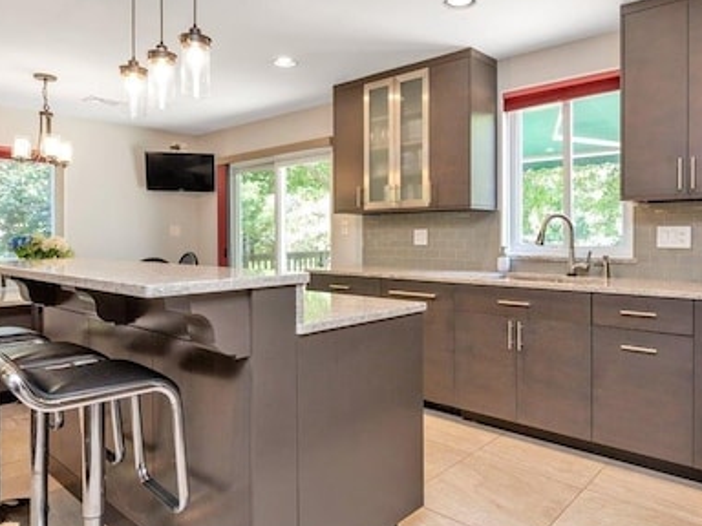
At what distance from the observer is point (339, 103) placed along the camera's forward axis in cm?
407

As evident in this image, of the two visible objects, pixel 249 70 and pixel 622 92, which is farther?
pixel 249 70

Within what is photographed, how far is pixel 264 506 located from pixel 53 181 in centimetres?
497

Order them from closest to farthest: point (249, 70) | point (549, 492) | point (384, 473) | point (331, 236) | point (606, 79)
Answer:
1. point (384, 473)
2. point (549, 492)
3. point (606, 79)
4. point (249, 70)
5. point (331, 236)

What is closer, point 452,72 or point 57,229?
point 452,72

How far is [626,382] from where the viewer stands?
7.82 ft

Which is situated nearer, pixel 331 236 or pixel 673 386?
pixel 673 386

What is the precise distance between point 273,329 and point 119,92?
3.79 meters

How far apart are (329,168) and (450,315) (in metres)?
2.29

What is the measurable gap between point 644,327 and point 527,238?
3.99 ft

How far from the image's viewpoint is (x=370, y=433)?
1.77 metres

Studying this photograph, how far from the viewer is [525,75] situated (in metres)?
3.32

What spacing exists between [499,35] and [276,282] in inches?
94.6

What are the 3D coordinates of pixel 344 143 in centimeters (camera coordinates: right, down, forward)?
(-4, -94, 403)

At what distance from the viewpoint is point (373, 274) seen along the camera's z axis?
343cm

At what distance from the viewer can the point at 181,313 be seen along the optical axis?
4.68 ft

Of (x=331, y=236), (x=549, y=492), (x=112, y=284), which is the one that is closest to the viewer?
(x=112, y=284)

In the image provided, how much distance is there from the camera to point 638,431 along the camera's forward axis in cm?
236

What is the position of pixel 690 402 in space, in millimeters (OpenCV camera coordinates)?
(1492, 613, 2193)

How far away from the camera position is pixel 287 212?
17.5ft

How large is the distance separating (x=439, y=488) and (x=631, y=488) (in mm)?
838

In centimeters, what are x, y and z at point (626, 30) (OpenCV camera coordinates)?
(145, -123, 256)

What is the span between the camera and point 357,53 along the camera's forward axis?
3.43 meters
